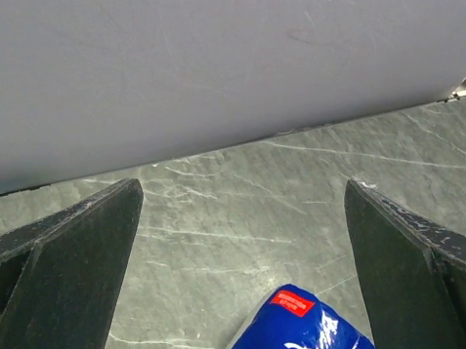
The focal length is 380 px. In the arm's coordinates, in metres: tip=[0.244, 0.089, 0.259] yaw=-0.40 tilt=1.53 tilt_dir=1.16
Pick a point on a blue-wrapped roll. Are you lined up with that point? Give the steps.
Blue-wrapped roll: at (294, 335)
Where the gripper would land, going straight down: (186, 329)
Error right in the picture ≈ 0.065 m
Error up in the picture ≈ -0.020 m
Picture right, in the arm's axes = (cos(yaw), sin(yaw)) = (cos(-0.40), sin(-0.40)) = (0.921, -0.389)
Picture up, in the arm's axes = (-sin(yaw), cos(yaw)) = (0.389, 0.921)
Move = error right × picture right + error up × picture up = 0.065 × (0.921, -0.389) + (-0.020) × (0.389, 0.921) = (0.052, -0.044) m
Target = tip + move = (0.244, 0.089) + (0.052, -0.044) = (0.296, 0.045) m
Length of the move = √(0.052² + (-0.044)²) = 0.068 m
Lined up (within 0.02 m)? 0.068 ≥ 0.02, so no
